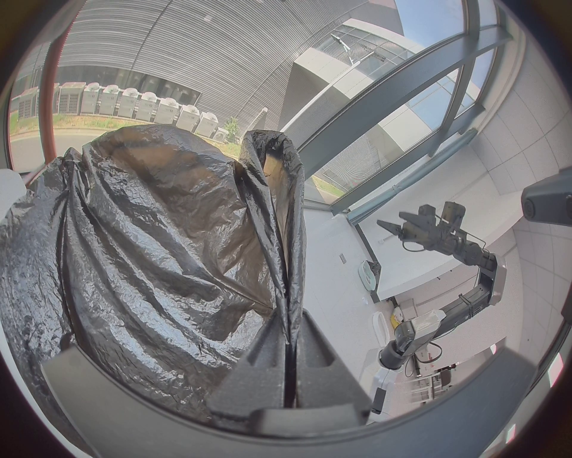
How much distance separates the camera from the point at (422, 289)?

225.7 cm, roughly.

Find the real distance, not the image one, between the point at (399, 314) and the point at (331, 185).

About 274.9 cm apart.

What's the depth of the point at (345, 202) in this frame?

That's 215.1 cm.

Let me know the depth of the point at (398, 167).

The camera is 167.9 cm from the point at (398, 167).

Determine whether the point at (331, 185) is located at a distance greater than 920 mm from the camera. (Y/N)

Y

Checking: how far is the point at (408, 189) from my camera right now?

About 225.5 cm.

